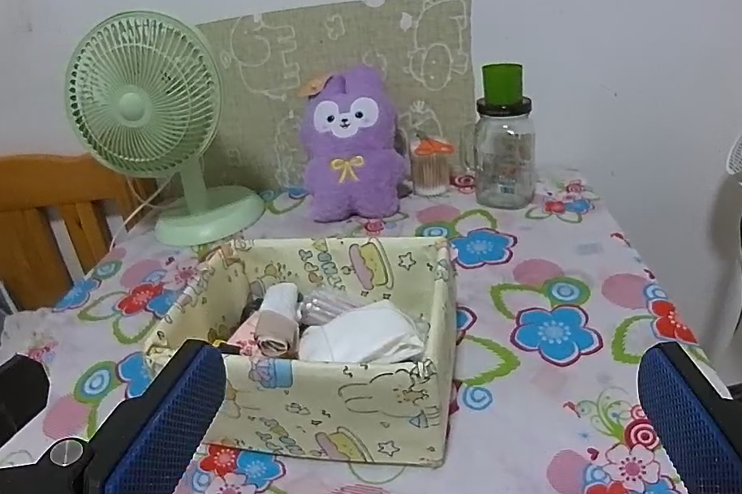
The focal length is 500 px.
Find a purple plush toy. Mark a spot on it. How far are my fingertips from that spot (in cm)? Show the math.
Where the fingertips would meet: at (434, 340), depth ≈ 12.9 cm
Purple plush toy: at (349, 146), depth ≈ 64.8 cm
Ahead = object depth - fingertip depth = 64.8 - 12.9 = 51.9 cm
Right of the fingertips ≈ -10.7 cm
Down from the fingertips ≈ -11.0 cm
Straight-line distance = √(ahead² + right² + down²) = √(51.9² + (-10.7)² + (-11.0)²) = 54.1 cm
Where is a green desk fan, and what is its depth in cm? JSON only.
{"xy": [145, 117], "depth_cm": 51.4}
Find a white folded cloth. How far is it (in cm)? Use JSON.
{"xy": [369, 336], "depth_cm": 32.1}
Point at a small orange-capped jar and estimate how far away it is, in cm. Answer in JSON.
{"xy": [431, 166], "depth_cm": 69.9}
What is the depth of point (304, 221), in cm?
67.7
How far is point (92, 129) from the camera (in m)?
0.518
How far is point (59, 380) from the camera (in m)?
0.372
